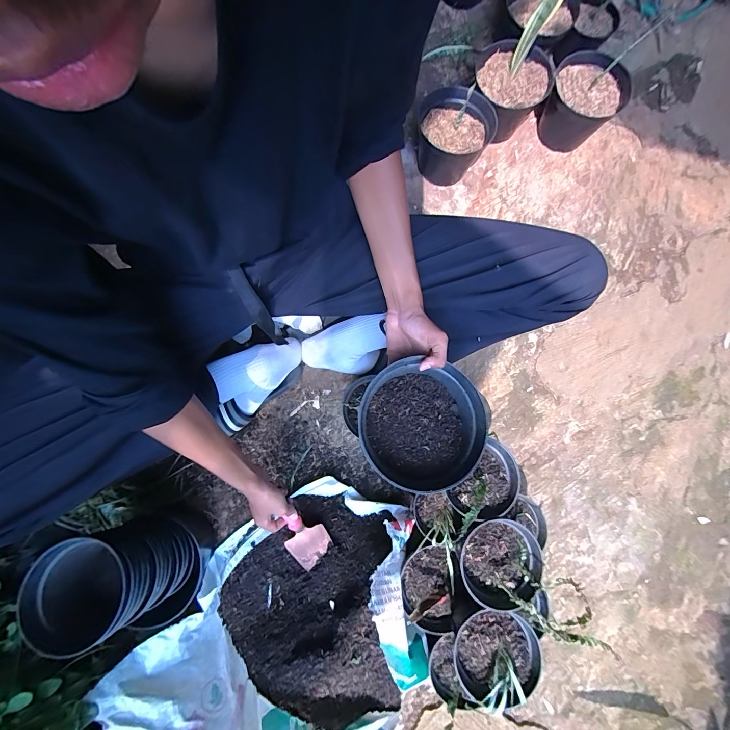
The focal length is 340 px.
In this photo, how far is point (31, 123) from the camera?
0.184 meters

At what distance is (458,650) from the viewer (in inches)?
20.99

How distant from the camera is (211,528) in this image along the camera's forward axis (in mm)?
702

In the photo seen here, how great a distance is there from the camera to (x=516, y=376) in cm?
79.9

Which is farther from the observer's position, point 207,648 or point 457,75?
point 457,75

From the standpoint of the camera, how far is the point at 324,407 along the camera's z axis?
760 millimetres

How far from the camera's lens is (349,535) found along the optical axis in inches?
27.05

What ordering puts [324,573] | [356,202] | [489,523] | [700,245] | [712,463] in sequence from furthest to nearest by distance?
1. [700,245]
2. [712,463]
3. [324,573]
4. [489,523]
5. [356,202]

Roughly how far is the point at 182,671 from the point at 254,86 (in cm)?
83.4

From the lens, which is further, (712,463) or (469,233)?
(712,463)

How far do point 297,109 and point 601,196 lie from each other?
93.9cm

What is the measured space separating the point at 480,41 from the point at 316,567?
1348 millimetres

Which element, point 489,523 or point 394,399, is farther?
point 489,523

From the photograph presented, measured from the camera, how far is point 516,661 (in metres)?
0.525

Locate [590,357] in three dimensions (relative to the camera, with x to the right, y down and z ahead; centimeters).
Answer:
(53.4, -1.9, 80.5)

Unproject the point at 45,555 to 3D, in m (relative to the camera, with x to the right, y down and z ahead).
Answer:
(-0.416, 0.248, 0.443)

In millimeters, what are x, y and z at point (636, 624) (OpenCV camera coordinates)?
(563, 537, 704)

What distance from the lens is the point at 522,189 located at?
2.838 ft

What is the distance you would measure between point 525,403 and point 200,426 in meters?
0.676

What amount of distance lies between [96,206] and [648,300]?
3.438 ft

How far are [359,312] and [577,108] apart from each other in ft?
2.350

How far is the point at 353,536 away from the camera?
27.05 inches

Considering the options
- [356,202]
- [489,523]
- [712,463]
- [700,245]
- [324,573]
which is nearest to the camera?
[356,202]
